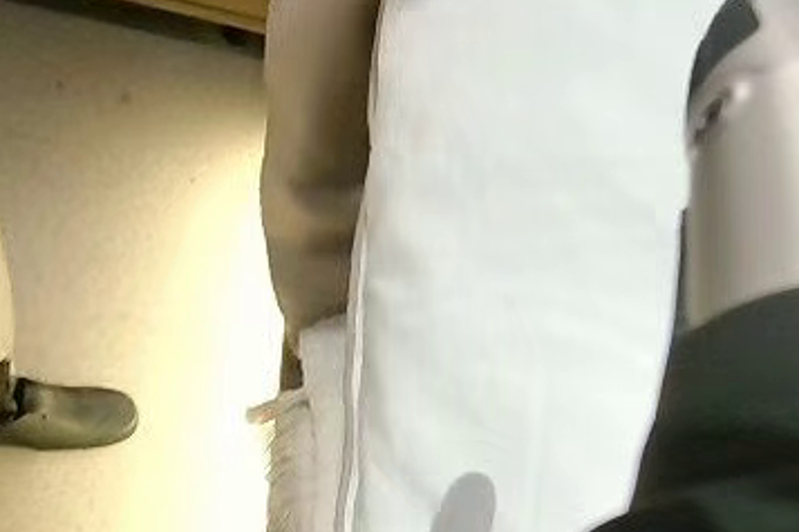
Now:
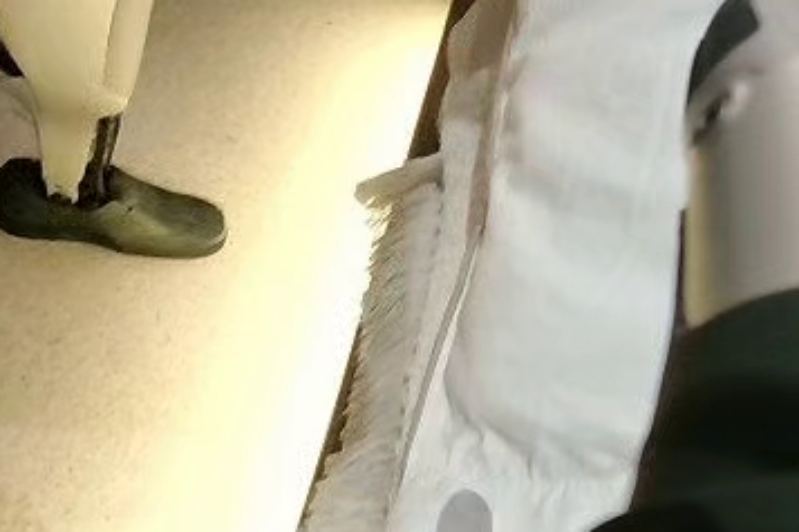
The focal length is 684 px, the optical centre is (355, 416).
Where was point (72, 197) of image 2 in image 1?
out of view
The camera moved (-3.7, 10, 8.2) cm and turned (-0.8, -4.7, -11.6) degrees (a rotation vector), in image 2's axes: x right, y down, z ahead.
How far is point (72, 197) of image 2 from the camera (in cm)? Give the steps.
In image 1: out of view, so can't triangulate
Depth: about 53.8 cm
